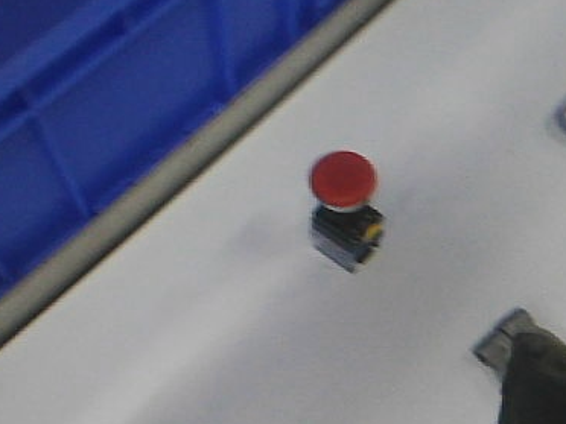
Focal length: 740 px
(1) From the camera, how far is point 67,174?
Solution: It's about 0.429 m away.
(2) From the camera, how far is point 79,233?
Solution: It's about 0.469 m away.
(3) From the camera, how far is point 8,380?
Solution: It's about 0.455 m away.
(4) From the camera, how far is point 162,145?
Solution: It's about 0.503 m away.
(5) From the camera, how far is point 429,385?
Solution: It's about 0.428 m away.
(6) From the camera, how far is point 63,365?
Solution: It's about 0.457 m away.
